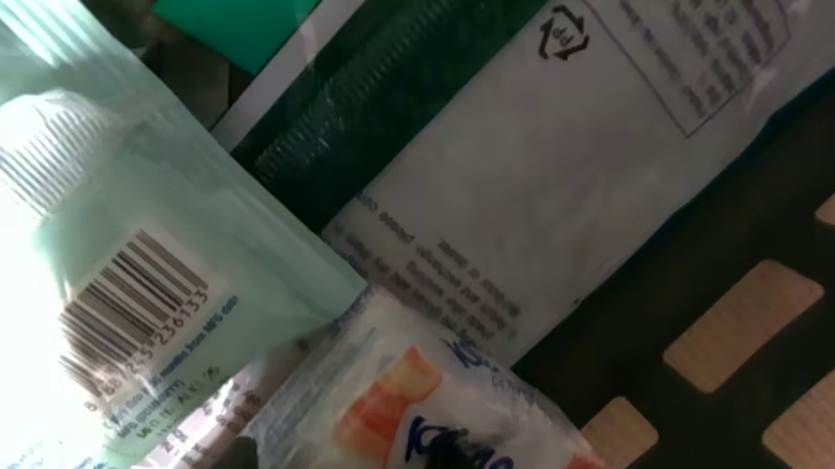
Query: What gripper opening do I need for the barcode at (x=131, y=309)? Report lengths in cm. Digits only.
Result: 1.3
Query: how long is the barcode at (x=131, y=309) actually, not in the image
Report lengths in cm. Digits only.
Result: 2.3
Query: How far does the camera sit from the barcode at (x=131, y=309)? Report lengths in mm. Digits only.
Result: 83
